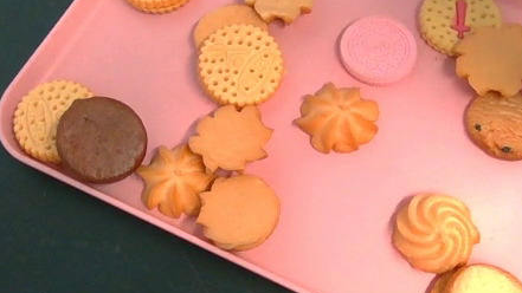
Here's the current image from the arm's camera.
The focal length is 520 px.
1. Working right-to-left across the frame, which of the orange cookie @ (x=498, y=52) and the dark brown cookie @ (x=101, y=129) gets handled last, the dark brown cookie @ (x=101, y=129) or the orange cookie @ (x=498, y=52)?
the dark brown cookie
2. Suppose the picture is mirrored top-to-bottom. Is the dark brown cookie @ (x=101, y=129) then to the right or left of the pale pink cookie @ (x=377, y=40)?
left
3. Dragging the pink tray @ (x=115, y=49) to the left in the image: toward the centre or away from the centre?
away from the centre
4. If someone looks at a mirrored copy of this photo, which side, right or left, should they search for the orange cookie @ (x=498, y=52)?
left
